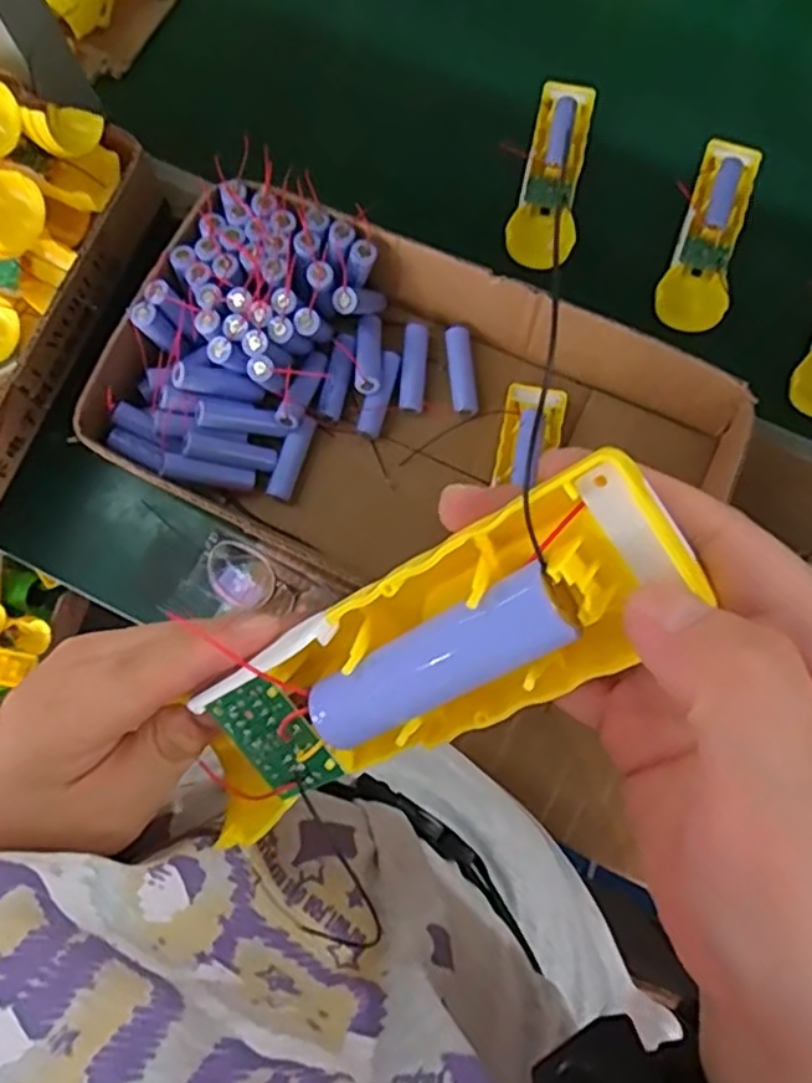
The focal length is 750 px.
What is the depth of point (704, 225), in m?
0.570
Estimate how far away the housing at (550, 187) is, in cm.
60.2
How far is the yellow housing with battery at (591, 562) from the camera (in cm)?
17.5
